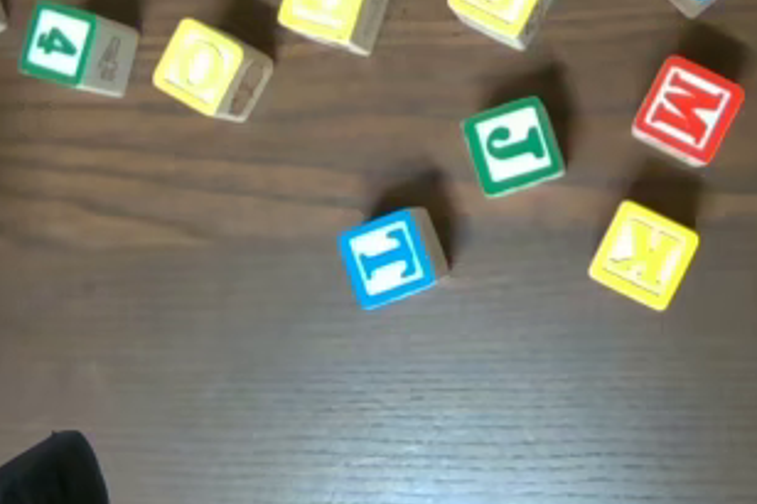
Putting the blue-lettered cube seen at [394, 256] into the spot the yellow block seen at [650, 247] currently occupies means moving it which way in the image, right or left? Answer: Right
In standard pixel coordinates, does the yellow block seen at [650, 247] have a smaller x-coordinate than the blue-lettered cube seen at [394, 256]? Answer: No
